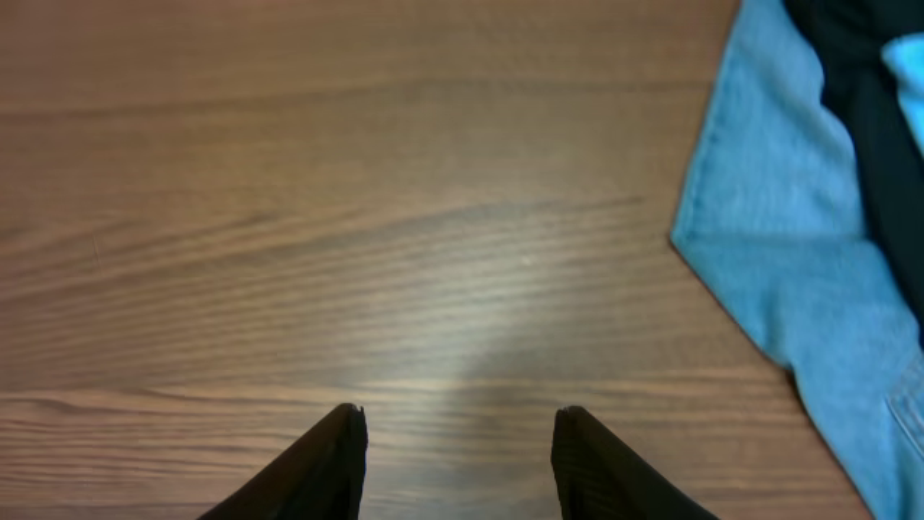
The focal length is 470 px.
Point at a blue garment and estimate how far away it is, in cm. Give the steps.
Pixel: (771, 240)
Opposite edges: (720, 300), (874, 244)
Size in pixels = √((874 - 720)² + (300 - 244)²) = 164 px
Physical size ≈ 10.0 cm
Depth = focal length · physical size / size in pixels = 470 · 10.0 / 164 = 28.7 cm
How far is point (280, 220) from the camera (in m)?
0.334
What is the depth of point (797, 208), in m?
0.309
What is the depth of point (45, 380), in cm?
32.0
